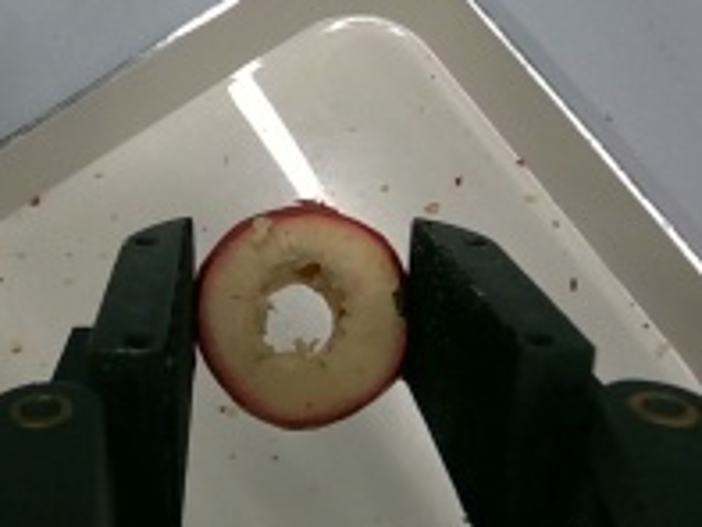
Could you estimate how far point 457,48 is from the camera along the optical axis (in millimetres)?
182

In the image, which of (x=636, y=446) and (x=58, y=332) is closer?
(x=636, y=446)

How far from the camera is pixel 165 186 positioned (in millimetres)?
181

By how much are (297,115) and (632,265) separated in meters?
0.080

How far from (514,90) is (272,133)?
0.181ft

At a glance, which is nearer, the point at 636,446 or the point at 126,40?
the point at 636,446

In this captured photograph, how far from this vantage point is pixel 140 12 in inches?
7.67

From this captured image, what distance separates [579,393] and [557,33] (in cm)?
14.1

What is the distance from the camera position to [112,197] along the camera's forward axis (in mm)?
180

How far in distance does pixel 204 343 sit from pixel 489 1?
0.465ft

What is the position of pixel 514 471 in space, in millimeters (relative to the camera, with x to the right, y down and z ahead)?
(14, 19, 73)

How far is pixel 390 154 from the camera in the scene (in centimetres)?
18.2

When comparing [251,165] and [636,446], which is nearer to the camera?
[636,446]

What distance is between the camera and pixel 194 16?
0.195 meters

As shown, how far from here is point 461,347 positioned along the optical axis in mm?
82

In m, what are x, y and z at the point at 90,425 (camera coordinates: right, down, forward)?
(-0.022, 0.014, 0.063)

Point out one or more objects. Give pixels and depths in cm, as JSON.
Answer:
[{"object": "round strawberry slice", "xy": [301, 318], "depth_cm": 17.2}, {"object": "tray", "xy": [550, 140], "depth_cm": 17.3}]

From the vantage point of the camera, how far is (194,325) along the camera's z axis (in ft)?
0.288
